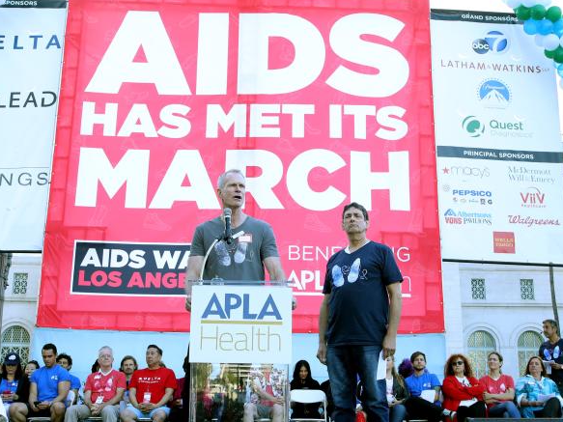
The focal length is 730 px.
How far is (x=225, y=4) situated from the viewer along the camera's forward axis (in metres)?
9.89

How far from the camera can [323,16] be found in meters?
9.90

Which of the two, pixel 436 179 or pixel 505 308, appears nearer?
pixel 436 179

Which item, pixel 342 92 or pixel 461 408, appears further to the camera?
pixel 342 92

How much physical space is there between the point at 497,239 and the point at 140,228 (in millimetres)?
4470

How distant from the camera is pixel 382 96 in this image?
9599mm

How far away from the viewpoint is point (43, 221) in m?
9.11

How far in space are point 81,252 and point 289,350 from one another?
6029 mm

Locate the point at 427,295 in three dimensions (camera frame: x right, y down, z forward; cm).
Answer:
(180, 105, 900)

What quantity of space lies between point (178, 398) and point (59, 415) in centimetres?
129

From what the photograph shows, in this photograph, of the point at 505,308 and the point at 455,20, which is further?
the point at 505,308

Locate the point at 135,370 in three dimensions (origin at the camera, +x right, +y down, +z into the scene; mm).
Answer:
(-1643, 1796, 8254)

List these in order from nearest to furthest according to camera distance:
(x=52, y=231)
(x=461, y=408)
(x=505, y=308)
1. (x=461, y=408)
2. (x=52, y=231)
3. (x=505, y=308)

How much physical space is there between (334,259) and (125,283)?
197 inches

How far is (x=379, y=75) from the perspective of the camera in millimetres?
9683

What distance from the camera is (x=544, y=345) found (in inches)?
336

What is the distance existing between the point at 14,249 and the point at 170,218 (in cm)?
194

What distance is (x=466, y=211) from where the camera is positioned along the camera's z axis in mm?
9275

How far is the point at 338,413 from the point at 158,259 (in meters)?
5.08

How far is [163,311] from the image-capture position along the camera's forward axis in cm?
881

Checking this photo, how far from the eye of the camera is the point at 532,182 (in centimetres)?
941

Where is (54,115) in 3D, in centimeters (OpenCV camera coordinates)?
(-291, -123, 946)

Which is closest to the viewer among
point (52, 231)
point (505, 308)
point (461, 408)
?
point (461, 408)
